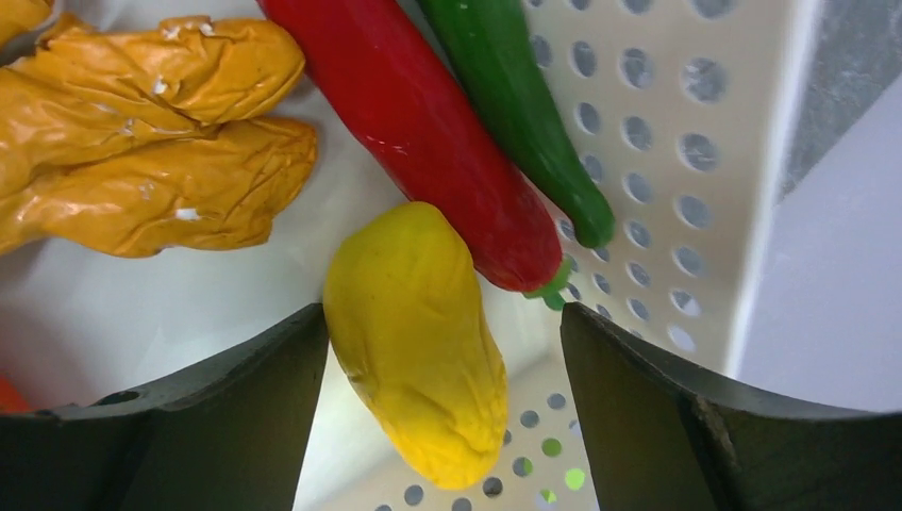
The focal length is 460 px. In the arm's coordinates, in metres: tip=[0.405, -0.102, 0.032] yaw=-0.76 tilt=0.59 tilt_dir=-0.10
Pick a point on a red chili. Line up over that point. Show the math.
Red chili: pixel (396, 96)
Spot straight below the gripper: (443, 308)
Error right in the image ≈ -0.014 m
Error up in the image ≈ 0.068 m
Image right, in the arm's axes = (cos(yaw), sin(yaw)) = (cos(-0.76), sin(-0.76)) = (0.725, -0.689)
Image up, in the arm's axes = (-sin(yaw), cos(yaw)) = (0.689, 0.725)
Move = error right · image right + error up · image up = -0.014 · (0.725, -0.689) + 0.068 · (0.689, 0.725) = (0.037, 0.059) m
Target = tip + move = (0.405, -0.102) + (0.037, 0.059) = (0.442, -0.043) m
Distance to move = √(0.037² + 0.059²) = 0.070 m
Already lined up (within 0.02 m)? 0.070 ≥ 0.02, so no
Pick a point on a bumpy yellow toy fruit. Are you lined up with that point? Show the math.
Bumpy yellow toy fruit: pixel (418, 353)
Spot straight below the gripper: (443, 308)
Error right in the image ≈ -0.018 m
Error up in the image ≈ 0.006 m, after correcting for the viewing angle (in raw pixels, the point is below the landing spot)
Image right, in the arm's axes = (cos(yaw), sin(yaw)) = (cos(-0.76), sin(-0.76)) = (0.725, -0.689)
Image up, in the arm's axes = (-sin(yaw), cos(yaw)) = (0.689, 0.725)
Move = error right · image right + error up · image up = -0.018 · (0.725, -0.689) + 0.006 · (0.689, 0.725) = (-0.009, 0.017) m
Target = tip + move = (0.405, -0.102) + (-0.009, 0.017) = (0.396, -0.085) m
Distance to move = √((-0.009)² + 0.017²) = 0.019 m
Lined up (within 0.02 m)? 0.019 < 0.02, so yes
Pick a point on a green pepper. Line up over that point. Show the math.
Green pepper: pixel (480, 27)
Spot straight below the gripper: (443, 308)
Error right in the image ≈ 0.008 m
Error up in the image ≈ 0.083 m
Image right, in the arm's axes = (cos(yaw), sin(yaw)) = (cos(-0.76), sin(-0.76)) = (0.725, -0.689)
Image up, in the arm's axes = (-sin(yaw), cos(yaw)) = (0.689, 0.725)
Move = error right · image right + error up · image up = 0.008 · (0.725, -0.689) + 0.083 · (0.689, 0.725) = (0.063, 0.055) m
Target = tip + move = (0.405, -0.102) + (0.063, 0.055) = (0.468, -0.047) m
Distance to move = √(0.063² + 0.055²) = 0.084 m
Already lined up (within 0.02 m)? 0.084 ≥ 0.02, so no
